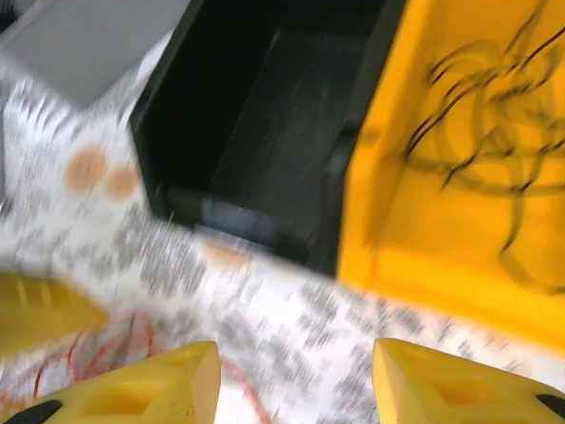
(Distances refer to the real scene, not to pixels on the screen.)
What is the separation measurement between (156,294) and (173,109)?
0.119 metres

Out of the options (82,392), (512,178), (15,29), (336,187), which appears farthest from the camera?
(15,29)

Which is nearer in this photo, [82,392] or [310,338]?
[82,392]

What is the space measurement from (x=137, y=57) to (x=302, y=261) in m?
0.246

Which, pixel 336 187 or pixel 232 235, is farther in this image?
pixel 232 235

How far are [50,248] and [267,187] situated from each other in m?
0.176

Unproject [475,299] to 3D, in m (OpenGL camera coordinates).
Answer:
(0.083, -0.038, -0.156)

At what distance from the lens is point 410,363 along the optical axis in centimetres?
7.4

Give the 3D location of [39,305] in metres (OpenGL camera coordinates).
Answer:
(-0.119, -0.046, -0.182)

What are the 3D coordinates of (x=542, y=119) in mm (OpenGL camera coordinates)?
(149, 53, -207)

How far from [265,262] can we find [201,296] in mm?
47

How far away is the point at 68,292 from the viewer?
0.657 feet

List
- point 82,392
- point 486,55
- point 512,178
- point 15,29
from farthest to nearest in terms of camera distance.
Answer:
point 15,29 → point 486,55 → point 512,178 → point 82,392

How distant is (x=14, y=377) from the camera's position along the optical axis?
25.4 cm

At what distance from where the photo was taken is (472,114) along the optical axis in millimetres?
220

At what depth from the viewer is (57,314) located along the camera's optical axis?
0.190 m

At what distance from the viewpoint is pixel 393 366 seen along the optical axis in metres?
0.076

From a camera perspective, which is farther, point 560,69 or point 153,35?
point 153,35

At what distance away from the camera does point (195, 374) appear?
7.4 centimetres

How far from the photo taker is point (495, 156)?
0.680 ft

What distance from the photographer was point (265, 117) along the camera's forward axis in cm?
26.2

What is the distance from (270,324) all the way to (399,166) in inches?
4.66

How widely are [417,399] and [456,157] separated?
18.2 cm
